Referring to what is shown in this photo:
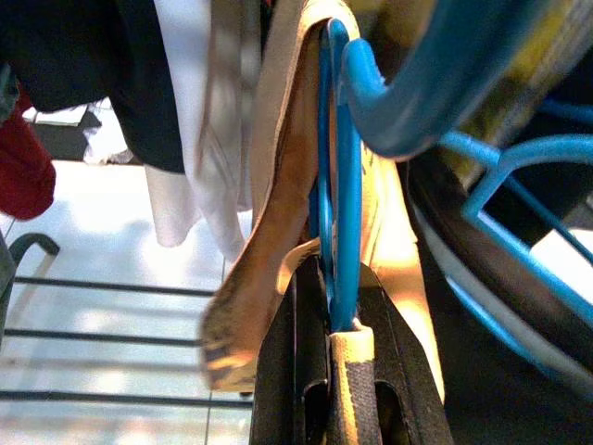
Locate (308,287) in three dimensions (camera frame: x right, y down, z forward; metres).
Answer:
(0.002, 0.015, 0.082)

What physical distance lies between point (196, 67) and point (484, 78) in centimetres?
23.1

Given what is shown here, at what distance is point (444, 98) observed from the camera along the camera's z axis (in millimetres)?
52

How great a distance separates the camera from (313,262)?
0.09 meters

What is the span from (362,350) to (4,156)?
0.41m

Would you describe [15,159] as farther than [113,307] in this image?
No

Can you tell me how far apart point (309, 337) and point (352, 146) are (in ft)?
0.12

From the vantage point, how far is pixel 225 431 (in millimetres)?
775

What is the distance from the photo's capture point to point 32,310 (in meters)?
0.85

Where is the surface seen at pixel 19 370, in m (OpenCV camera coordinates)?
(-0.584, 0.319, 0.786)

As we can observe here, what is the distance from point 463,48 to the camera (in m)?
0.05

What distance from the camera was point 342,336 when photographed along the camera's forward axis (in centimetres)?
6.8

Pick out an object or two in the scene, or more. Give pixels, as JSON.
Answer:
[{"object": "blue hanger", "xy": [344, 186]}]

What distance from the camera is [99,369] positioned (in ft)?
2.64

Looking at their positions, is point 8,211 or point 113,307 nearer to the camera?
point 8,211

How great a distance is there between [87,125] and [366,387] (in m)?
1.29

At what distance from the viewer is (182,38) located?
230 millimetres

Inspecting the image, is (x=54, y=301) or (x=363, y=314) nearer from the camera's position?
(x=363, y=314)
